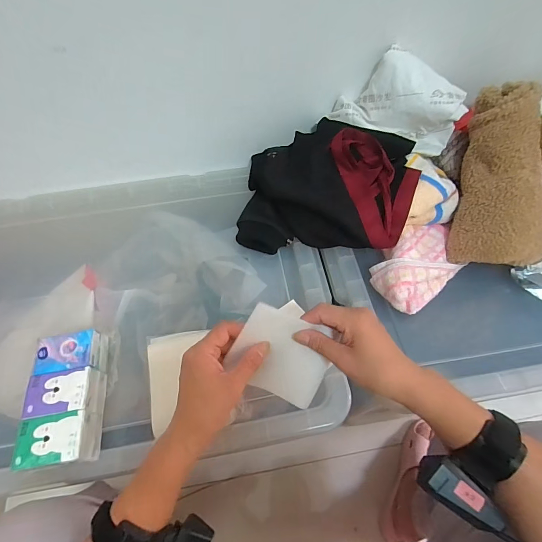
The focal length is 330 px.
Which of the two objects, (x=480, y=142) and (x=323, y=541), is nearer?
(x=480, y=142)

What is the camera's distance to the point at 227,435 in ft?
1.39

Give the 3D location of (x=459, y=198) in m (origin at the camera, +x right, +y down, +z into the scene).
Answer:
(0.300, -0.116, 0.530)

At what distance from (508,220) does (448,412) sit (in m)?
0.30

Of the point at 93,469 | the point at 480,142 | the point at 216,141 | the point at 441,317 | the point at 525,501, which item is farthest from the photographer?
the point at 441,317

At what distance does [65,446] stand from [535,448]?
0.47 metres

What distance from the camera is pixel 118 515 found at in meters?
0.27

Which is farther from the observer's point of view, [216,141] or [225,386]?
[216,141]

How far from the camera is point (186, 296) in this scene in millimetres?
548

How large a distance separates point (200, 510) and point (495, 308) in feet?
2.35

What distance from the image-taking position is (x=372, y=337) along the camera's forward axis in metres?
0.32

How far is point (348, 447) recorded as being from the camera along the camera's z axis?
74.2 cm

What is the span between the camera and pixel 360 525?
0.68m

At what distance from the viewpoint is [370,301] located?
50.9cm

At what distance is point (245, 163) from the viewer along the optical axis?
2.133ft

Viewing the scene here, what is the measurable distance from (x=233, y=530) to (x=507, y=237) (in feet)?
2.47

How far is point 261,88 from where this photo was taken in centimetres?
60.3

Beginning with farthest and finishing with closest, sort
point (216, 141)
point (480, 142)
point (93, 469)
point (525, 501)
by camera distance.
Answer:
point (216, 141)
point (480, 142)
point (93, 469)
point (525, 501)

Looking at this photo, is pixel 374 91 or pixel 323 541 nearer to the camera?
pixel 374 91

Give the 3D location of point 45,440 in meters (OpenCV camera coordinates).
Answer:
(-0.255, 0.191, 0.375)

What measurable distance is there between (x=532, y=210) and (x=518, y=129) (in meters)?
0.12

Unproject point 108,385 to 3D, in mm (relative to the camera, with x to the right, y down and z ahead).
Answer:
(-219, 155, 449)

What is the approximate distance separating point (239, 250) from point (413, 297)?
289 mm
